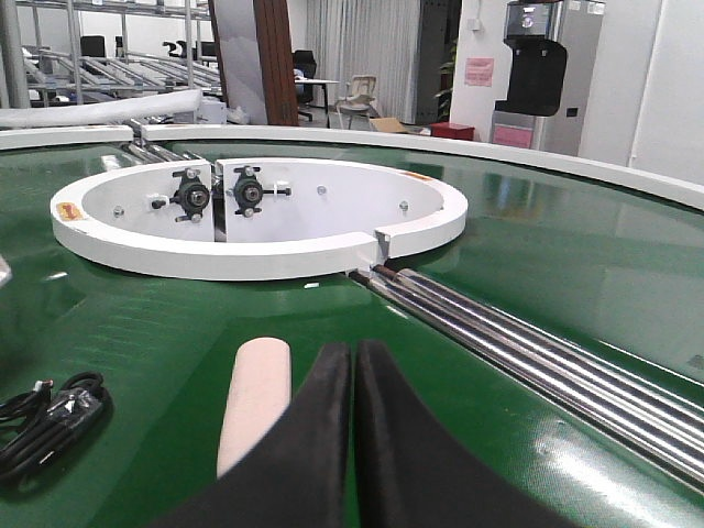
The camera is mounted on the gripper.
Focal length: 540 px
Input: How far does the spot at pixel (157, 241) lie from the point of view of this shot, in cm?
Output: Depth: 63.6cm.
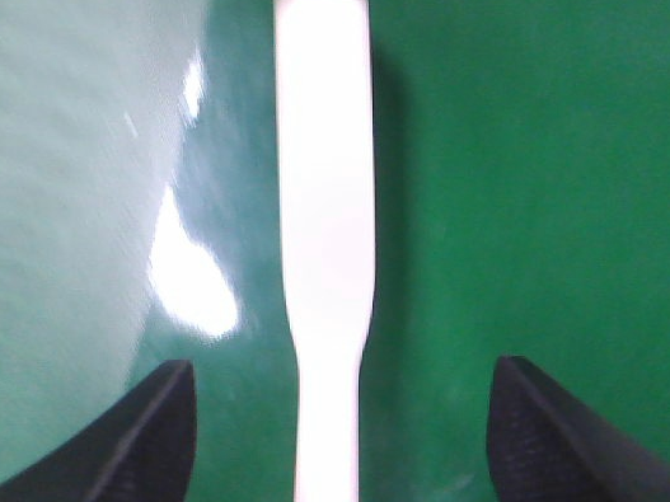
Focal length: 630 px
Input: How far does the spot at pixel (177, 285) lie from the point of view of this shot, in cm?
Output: Depth: 31.6cm.
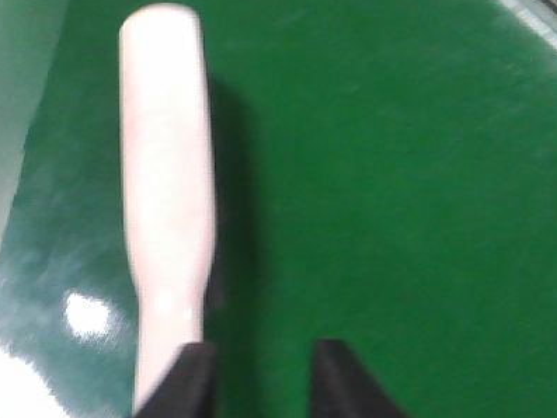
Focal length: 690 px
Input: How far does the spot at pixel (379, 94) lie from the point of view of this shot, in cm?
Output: Depth: 38.7cm.
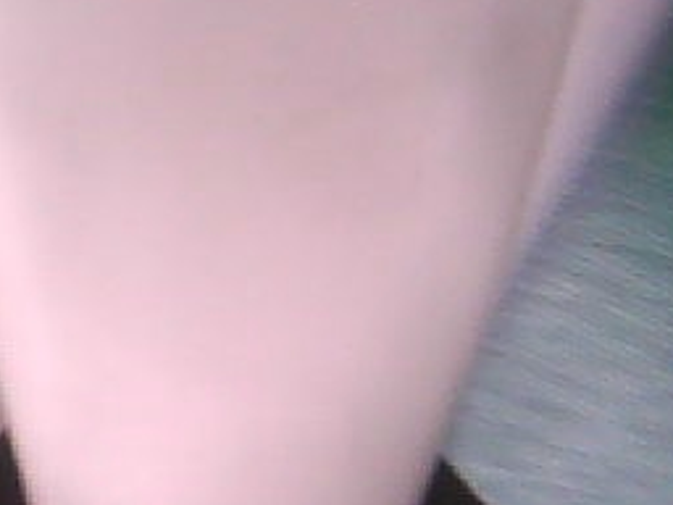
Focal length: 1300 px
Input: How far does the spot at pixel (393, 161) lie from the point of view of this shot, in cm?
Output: Depth: 8.0cm.
